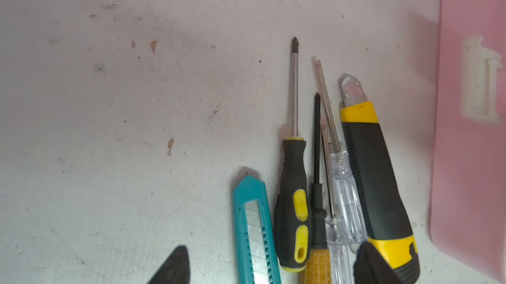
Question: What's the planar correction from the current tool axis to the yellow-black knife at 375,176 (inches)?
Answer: right: 3.4; down: 2.6

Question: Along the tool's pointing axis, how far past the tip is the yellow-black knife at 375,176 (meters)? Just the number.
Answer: 0.116

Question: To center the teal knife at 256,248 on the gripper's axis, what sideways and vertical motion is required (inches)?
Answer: left: 0.3; down: 3.4

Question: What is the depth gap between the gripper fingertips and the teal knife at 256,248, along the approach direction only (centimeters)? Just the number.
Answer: 7.1

